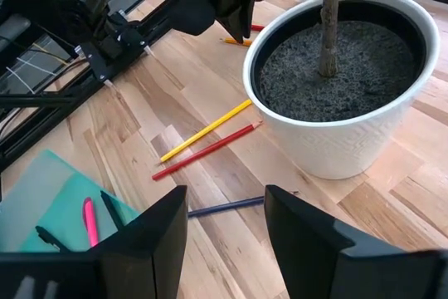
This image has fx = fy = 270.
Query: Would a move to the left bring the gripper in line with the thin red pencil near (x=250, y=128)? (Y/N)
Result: N
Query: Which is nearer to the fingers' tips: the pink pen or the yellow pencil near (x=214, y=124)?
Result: Given the pink pen and the yellow pencil near (x=214, y=124), the closer one to the gripper is the yellow pencil.
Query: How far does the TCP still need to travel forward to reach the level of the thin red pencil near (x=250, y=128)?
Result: Measured along the approach axis, the fingertips are short of the thin red pencil near (x=250, y=128) by 0.254 metres.
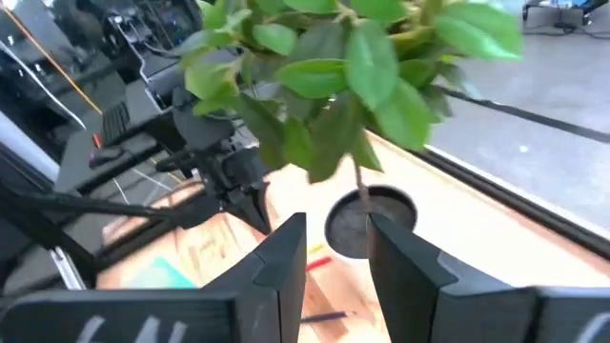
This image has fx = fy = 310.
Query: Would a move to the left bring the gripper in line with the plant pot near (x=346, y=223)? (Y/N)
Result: N
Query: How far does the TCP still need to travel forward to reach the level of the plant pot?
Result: Measured along the approach axis, the fingertips are short of the plant pot by 0.281 metres.
